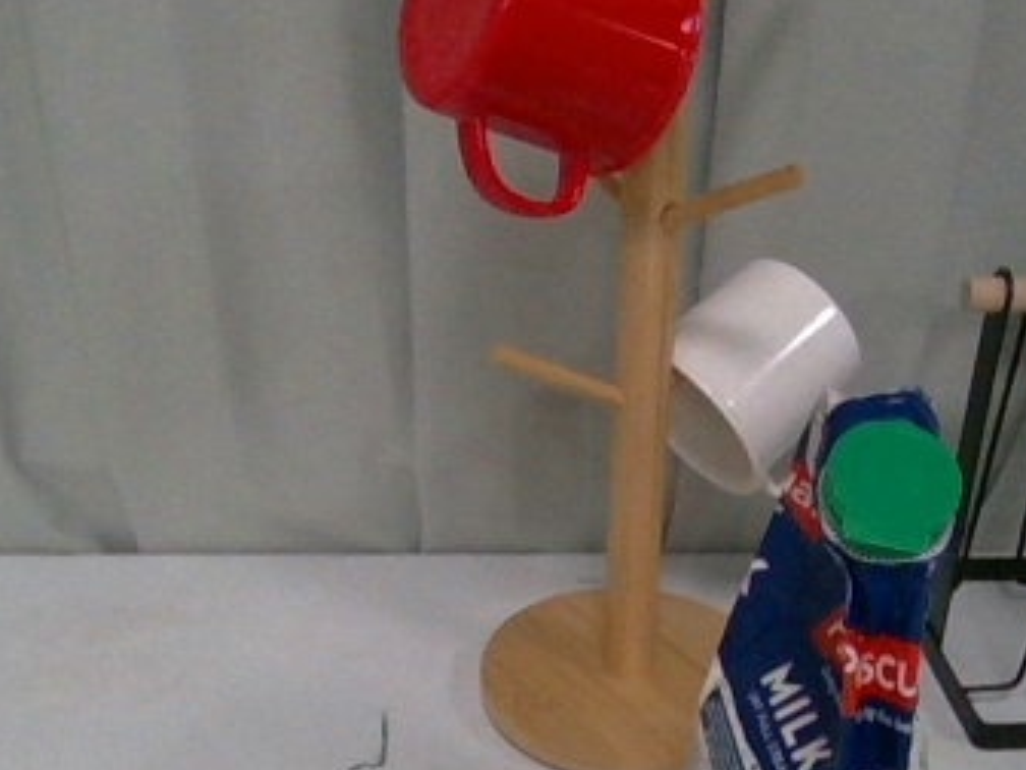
Q1. If the image is revealed gradually from the bottom up, which of the cup or the green cap at [890, 478] appears first? Return JSON.
A1. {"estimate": "the green cap"}

Q2. Which direction, as seen by the camera, would carry the green cap at [890, 478] toward the cup rather than away from it: right or left? Return JSON.
A2. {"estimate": "left"}

Q3. Which would need a bigger patch of clear table to be put down, the green cap at [890, 478] or the cup? Return JSON.
A3. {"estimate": "the cup"}

Q4. Sweeping the green cap at [890, 478] away from the cup means moving it which way in the image, left or right? Return JSON.
A4. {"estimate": "right"}

Q5. Which of the green cap at [890, 478] or the cup would throw a shadow covering less area if both stood equally far from a single light? Return JSON.
A5. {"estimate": "the green cap"}

